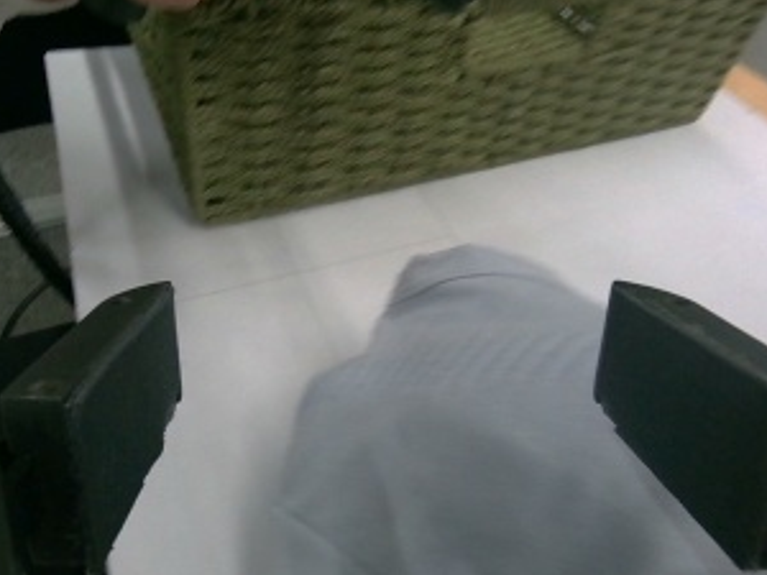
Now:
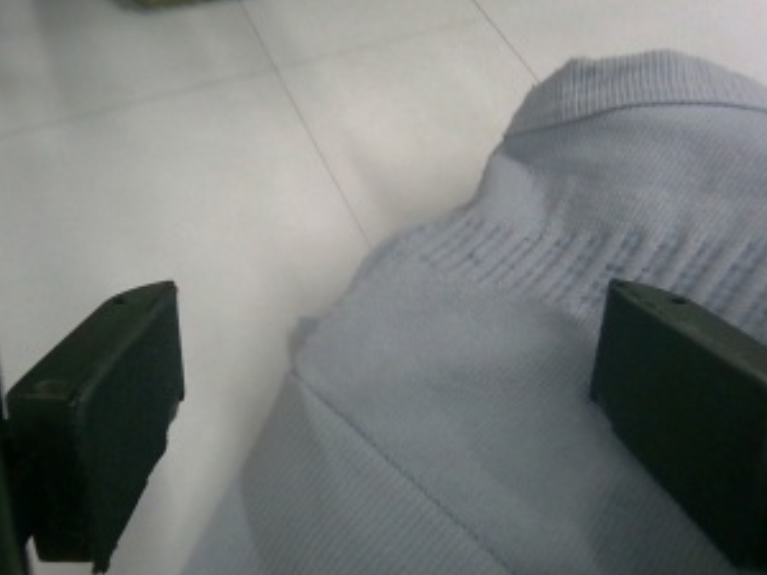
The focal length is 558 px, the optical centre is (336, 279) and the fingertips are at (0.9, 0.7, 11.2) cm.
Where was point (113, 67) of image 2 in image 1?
[183, 269]
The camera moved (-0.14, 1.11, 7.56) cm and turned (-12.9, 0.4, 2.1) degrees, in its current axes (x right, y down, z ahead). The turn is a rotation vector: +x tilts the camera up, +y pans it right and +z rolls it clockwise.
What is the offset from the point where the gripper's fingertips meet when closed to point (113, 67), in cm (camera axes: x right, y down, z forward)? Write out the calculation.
Same point in image 1: (183, 269)
Lens distortion: small
With the camera's turn undone = (183, 269) rotated by (12.9, -0.4, -2.1) degrees = (172, 146)
Shift in y = 146 − 67 = 79 px
Pixels from centre = 146 − 279 = -133 px
Depth = (focal length × move down − pixels from centre × move ahead) ÷ shift = (558 × 1.11 − (-133) × 7.56) ÷ 79 = (619.38 − (-1005.48)) ÷ 79 = 1624.86 ÷ 79 = 20.6 cm
Right of the camera = (x − centre x) × depth ÷ focal length = (113 − 336) × 20.6 ÷ 558 = -8.2 cm
Down from the camera = (y − centre y) × depth ÷ focal length = (67 − 279) × 20.6 ÷ 558 = -7.8 cm
Offset = (right, down, depth) − fingertips = (-8.2, -7.8, 20.6) − (0.9, 0.7, 11.2) = (-9.1, -8.5, 9.4) cm
Between the fingers? no
